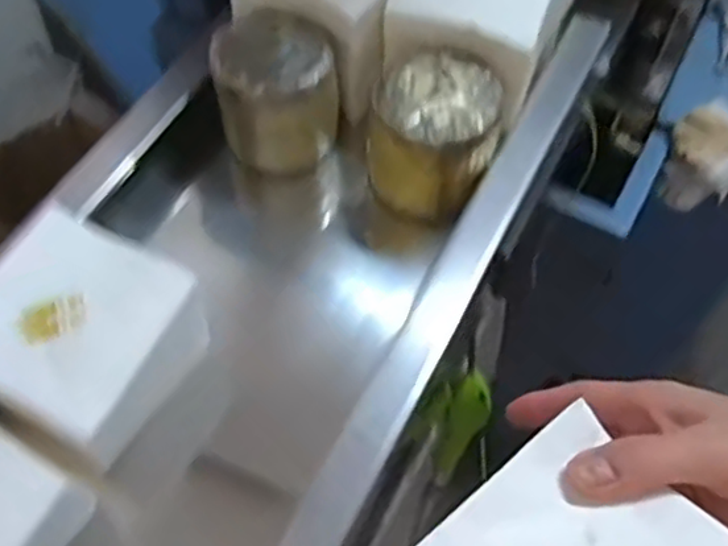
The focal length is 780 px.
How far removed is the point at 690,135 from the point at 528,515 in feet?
2.013

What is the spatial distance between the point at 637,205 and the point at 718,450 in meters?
0.488

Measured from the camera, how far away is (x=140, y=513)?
553 mm

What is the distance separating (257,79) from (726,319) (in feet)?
4.587

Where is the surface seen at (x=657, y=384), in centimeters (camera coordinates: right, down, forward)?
(14.6, 5.5, 39.4)

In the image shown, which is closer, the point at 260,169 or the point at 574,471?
the point at 574,471

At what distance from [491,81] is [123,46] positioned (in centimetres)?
105.1

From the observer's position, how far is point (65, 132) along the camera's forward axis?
902mm

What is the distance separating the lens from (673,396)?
1.270 ft

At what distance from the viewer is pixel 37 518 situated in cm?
43.5

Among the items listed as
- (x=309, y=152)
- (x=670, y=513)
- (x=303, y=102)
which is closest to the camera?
(x=670, y=513)

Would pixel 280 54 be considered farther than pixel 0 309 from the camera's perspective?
Yes

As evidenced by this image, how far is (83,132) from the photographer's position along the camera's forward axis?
0.920 m

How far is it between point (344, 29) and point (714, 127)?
0.450 metres

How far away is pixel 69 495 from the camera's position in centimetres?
45.2

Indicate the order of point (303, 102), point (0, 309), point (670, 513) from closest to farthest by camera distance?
point (670, 513)
point (0, 309)
point (303, 102)

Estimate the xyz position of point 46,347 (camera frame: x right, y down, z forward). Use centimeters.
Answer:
(-19.0, 4.4, 45.8)

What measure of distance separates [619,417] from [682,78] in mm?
651

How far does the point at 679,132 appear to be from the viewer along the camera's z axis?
835mm

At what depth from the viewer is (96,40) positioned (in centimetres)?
138.5

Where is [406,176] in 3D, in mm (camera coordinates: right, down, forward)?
(31, -73, 579)

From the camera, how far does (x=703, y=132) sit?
829 mm
